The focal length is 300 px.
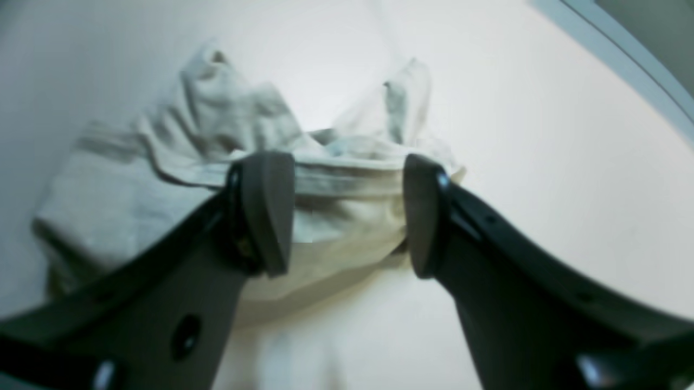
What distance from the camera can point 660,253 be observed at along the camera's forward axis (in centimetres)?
28.5

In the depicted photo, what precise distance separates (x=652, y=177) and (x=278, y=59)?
41.6 centimetres

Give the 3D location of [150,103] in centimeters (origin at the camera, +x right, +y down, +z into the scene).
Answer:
(-15.3, -7.1, 23.0)

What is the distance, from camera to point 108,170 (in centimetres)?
18.3

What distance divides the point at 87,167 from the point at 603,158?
45.8 centimetres

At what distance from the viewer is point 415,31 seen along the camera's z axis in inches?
13.01

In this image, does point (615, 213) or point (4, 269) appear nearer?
point (4, 269)

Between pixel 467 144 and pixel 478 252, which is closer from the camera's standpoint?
pixel 478 252

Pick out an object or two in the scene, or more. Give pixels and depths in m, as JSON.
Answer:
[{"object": "t-shirt", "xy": [179, 179], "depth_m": 0.185}]

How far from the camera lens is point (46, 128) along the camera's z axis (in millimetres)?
212

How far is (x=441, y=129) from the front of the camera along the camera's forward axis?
0.942 ft

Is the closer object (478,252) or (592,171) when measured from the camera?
(478,252)

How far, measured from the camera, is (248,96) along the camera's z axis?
8.39 inches

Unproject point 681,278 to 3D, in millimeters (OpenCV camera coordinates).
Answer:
(321, 80, 279)

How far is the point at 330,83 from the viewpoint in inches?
10.93

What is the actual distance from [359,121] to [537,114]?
208mm

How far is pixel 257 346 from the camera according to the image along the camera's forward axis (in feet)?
0.619

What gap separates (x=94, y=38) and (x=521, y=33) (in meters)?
0.453
